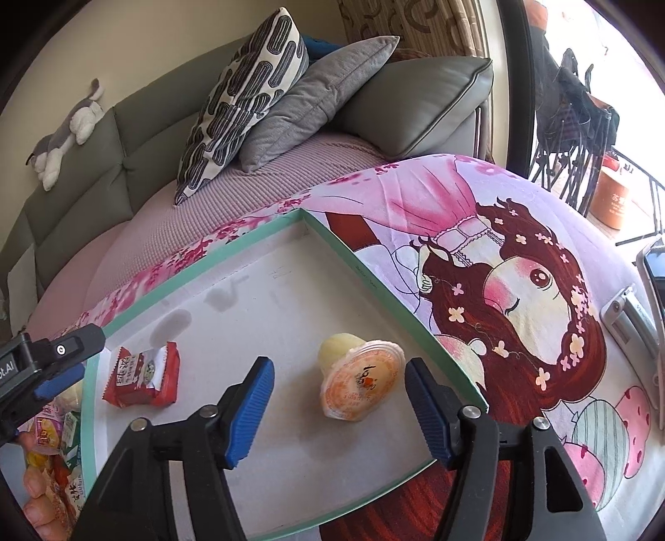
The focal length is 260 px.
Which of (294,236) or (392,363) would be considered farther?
(294,236)

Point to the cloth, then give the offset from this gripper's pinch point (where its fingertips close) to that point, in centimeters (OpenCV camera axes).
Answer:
[519, 291], offset (13.4, -3.8, 2.6)

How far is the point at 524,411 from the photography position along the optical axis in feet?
0.349

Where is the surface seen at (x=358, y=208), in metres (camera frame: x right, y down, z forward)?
(0.023, -0.094, 0.270)

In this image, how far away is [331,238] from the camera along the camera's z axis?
20.7 cm

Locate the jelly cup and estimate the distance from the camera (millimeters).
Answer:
(359,381), 117 millimeters

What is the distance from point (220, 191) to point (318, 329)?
35.7cm

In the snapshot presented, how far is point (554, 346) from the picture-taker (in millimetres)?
122

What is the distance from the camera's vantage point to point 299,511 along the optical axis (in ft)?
0.329

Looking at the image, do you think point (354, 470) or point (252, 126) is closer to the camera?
point (354, 470)

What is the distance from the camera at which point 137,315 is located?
0.702 ft

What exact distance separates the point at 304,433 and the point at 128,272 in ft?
1.370

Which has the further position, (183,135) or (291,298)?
(183,135)

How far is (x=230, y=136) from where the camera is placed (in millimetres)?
365

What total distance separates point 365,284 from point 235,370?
0.112m

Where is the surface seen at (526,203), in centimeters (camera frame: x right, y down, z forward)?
(21.7, -10.3, 22.0)

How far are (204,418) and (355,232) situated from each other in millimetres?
212

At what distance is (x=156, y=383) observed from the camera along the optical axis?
14.4cm

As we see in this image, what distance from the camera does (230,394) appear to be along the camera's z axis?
86 millimetres
